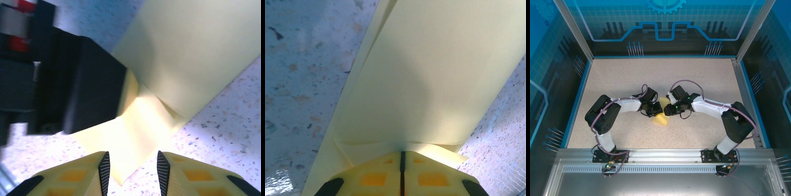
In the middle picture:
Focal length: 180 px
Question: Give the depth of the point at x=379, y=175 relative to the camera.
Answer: 6.9 cm

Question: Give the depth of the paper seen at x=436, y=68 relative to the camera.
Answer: 7.8 cm

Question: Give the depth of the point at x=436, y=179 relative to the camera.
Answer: 6.9 cm

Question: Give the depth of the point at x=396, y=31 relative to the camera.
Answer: 6.0 cm

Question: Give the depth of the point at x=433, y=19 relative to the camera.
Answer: 6.5 cm

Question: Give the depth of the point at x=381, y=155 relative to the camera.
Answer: 8.6 cm

